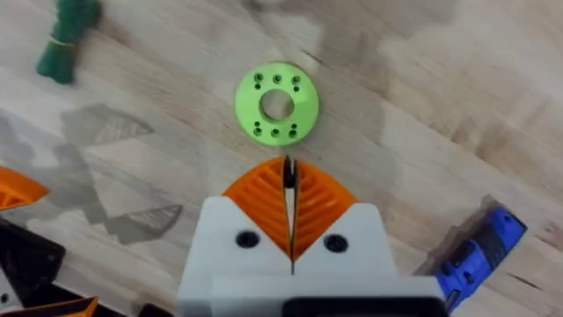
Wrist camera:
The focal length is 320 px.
> check: width of the green disc < 4 cm?
[A] Yes
[B] No
B
> What depth would a depth sensor at the camera report for the green disc?
[A] 35.8 cm
[B] 4.5 cm
[C] 9.0 cm
[D] 18.0 cm
A
> So how far away from us is the small green vegetable in this picture?
[A] 120.5 cm
[B] 61.9 cm
[C] 31.8 cm
C
